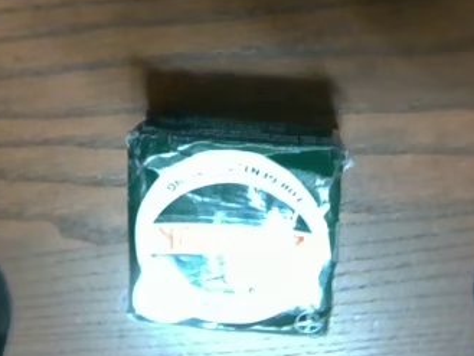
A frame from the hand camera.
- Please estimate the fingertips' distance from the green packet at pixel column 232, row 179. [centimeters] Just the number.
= 4.2
